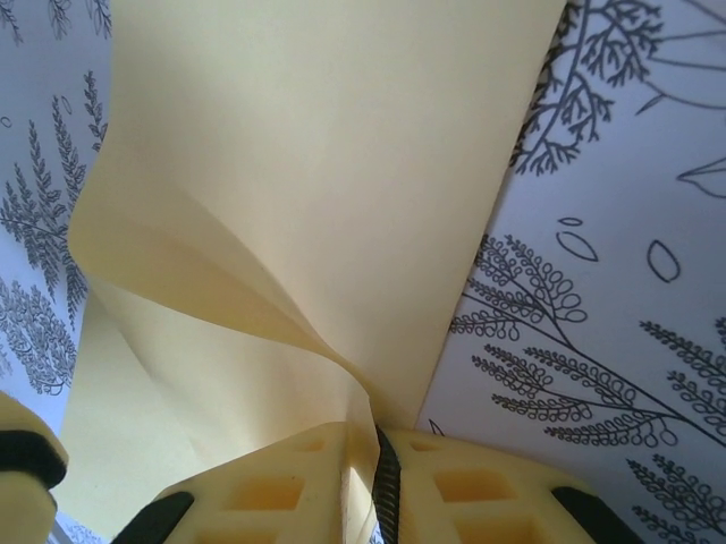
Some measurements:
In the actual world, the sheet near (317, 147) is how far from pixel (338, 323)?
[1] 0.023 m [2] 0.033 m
[2]
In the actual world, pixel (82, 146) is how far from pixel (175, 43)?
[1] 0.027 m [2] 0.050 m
[2]
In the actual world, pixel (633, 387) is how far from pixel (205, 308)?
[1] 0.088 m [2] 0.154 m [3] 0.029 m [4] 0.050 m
[1]
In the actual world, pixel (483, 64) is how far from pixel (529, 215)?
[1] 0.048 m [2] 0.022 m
[2]
